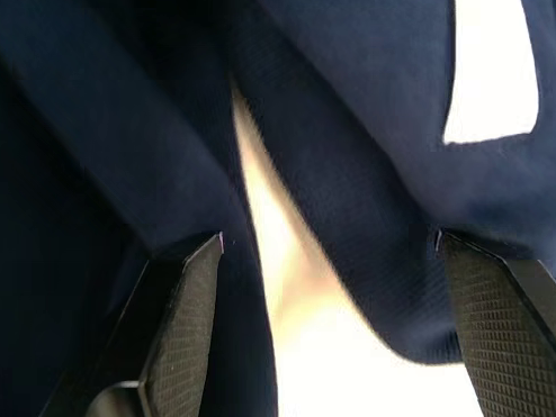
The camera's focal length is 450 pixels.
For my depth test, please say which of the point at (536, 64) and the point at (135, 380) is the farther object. point at (536, 64)
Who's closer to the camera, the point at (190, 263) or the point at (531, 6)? point at (190, 263)
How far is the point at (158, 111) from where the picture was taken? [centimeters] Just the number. 9
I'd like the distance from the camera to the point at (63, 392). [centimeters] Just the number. 6
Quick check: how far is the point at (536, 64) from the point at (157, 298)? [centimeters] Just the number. 10
